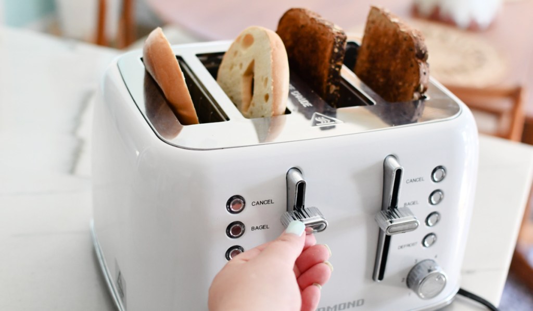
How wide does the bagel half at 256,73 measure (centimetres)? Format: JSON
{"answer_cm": 8.1}

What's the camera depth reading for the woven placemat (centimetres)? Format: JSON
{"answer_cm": 172.0}

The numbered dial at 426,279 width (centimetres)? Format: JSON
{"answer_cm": 3.4}

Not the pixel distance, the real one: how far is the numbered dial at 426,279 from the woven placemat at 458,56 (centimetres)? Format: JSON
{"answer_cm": 98.5}

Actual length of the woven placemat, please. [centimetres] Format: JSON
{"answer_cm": 30.3}

